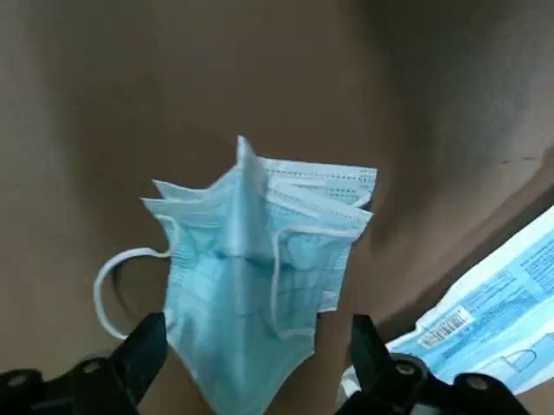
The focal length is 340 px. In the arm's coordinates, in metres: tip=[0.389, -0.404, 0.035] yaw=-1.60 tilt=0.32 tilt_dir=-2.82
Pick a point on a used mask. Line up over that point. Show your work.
Used mask: pixel (258, 248)
Going straight down, the gripper lands at: (259, 306)
Error right in the picture ≈ 0.001 m
Error up in the picture ≈ 0.026 m
Picture right, in the arm's axes = (cos(yaw), sin(yaw)) = (cos(-1.60), sin(-1.60)) = (-0.029, -1.000)
Picture up, in the arm's axes = (-sin(yaw), cos(yaw)) = (1.000, -0.029)
Move = error right · picture right + error up · picture up = 0.001 · (-0.029, -1.000) + 0.026 · (1.000, -0.029) = (0.026, -0.002) m
Goal = tip + move = (0.389, -0.404) + (0.026, -0.002) = (0.415, -0.406) m
Length of the move = √(0.026² + (-0.002)²) = 0.026 m
Already lined up (within 0.02 m)? 0.026 ≥ 0.02, so no
